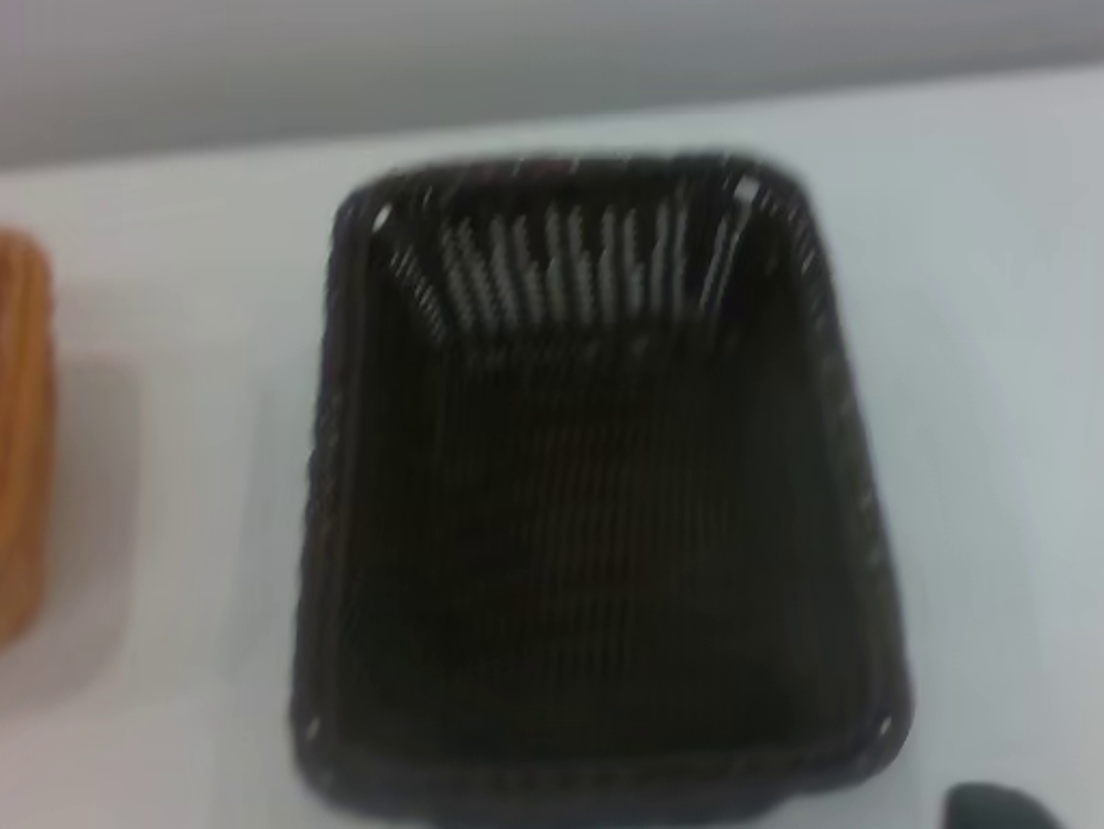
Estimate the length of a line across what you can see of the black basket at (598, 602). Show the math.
Actual size: about 19.8 cm
Opposite edges: (307, 518), (868, 468)
Apparent size = sqrt((868 - 307)^2 + (518 - 468)^2) = 563 px
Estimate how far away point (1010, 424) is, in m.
0.599
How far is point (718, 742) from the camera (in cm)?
49.0
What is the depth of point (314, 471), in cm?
47.0
